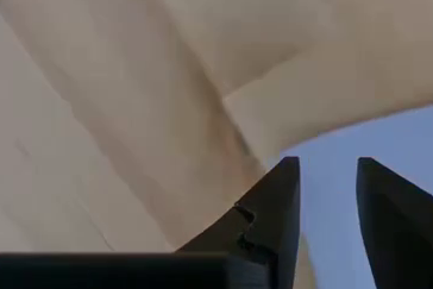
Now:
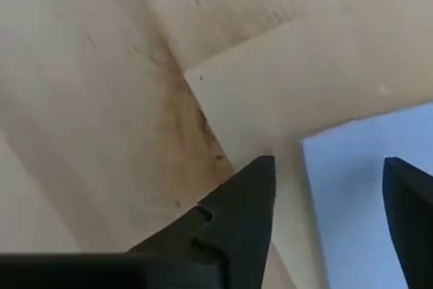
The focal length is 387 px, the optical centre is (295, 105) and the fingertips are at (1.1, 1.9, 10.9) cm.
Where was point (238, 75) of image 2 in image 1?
[261, 98]
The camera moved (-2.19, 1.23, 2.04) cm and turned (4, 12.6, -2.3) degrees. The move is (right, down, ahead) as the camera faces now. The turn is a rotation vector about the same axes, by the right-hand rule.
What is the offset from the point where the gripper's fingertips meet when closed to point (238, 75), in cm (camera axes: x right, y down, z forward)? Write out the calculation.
Match in image 1: (261, 98)
Lens distortion: small
Corrected for the turn = (261, 98) rotated by (-4, -12.6, 2.3) degrees = (172, 122)
Parallax in x = 172 − 238 = -66 px
Pixels from centre = 172 − 295 = -123 px
Depth = (focal length × move right − pixels from centre × move ahead) ÷ parallax = (387 × (-2.19) − (-123) × 2.04) ÷ (-66) = (-847.53 − (-250.92)) ÷ (-66) = -596.61 ÷ (-66) = 9.0 cm
Right of the camera = (x − centre x) × depth ÷ focal length = (238 − 295) × 9.0 ÷ 387 = -1.3 cm
Down from the camera = (y − centre y) × depth ÷ focal length = (75 − 105) × 9.0 ÷ 387 = -0.7 cm
Offset = (right, down, depth) − fingertips = (-1.3, -0.7, 9.0) − (1.1, 1.9, 10.9) = (-2.4, -2.6, -1.9) cm
Between the fingers? no
